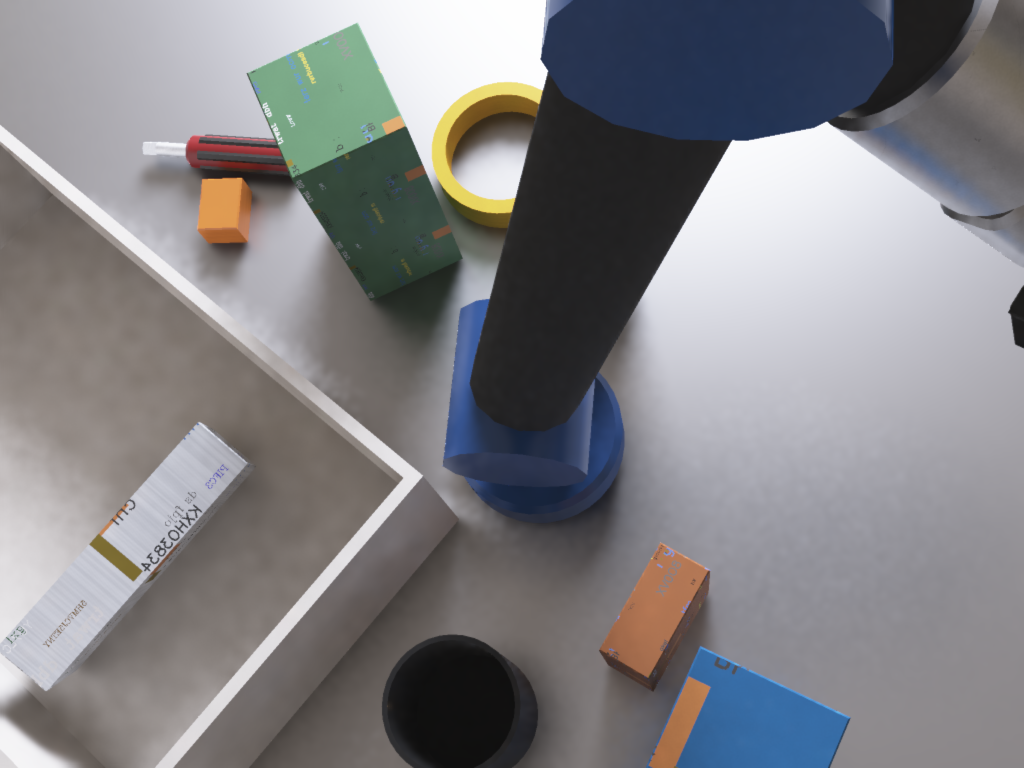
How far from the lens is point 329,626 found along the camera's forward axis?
76.7cm

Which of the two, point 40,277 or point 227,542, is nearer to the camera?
point 227,542

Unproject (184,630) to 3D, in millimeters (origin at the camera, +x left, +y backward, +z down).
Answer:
(203, -843, 153)

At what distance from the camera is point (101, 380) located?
0.90 m

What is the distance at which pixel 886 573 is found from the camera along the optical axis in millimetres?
803

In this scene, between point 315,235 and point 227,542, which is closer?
point 227,542

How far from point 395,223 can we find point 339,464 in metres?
0.16

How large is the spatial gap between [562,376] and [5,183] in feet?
1.57

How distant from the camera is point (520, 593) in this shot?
827mm

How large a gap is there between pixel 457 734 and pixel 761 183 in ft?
1.31

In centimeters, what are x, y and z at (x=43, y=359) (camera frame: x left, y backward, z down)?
(31.4, -90.9, -1.6)

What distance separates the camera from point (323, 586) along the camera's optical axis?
72.0 centimetres

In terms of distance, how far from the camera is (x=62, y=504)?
878 millimetres

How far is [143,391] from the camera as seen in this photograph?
0.89 meters

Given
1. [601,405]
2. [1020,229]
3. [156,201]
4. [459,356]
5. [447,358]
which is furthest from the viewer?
[156,201]

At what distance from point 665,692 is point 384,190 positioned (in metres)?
0.34

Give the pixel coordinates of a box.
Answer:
(355, 161)

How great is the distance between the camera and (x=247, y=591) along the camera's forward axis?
2.774 feet
